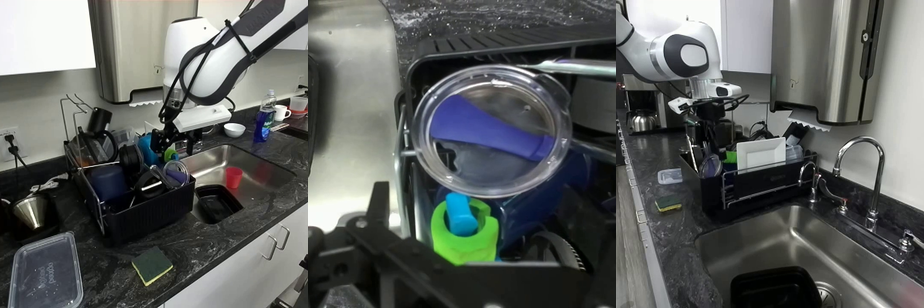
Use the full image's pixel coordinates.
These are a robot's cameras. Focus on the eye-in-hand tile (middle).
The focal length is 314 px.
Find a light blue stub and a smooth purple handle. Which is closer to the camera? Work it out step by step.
Light blue stub: at (461, 217), depth: about 16.1 cm
Smooth purple handle: at (487, 130), depth: about 18.3 cm
Comparison: 16.1 < 18.3
Answer: light blue stub
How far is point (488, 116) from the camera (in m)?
0.186
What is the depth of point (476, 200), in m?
0.179
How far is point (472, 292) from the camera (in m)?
0.074
